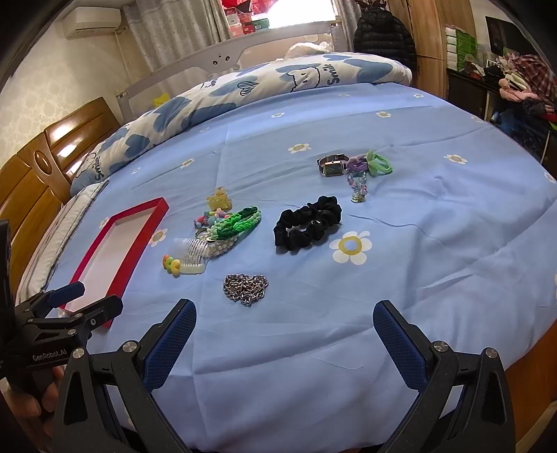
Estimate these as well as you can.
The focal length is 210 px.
The spot at pixel column 340, row 97 lies at roughly 68.9 centimeters from the camera.
The spot at pixel column 407, row 130 lies at roughly 41.2 centimeters from the camera.
The spot at pixel column 251, row 269 lies at roughly 24.8 centimeters from the camera.
The spot at pixel column 358, row 413 lies at roughly 12.0 centimeters from the camera.
The spot at pixel column 171, row 343 lies at roughly 8.0 centimeters from the camera.
The spot at pixel column 397, row 291 lies at roughly 17.6 centimeters from the camera.
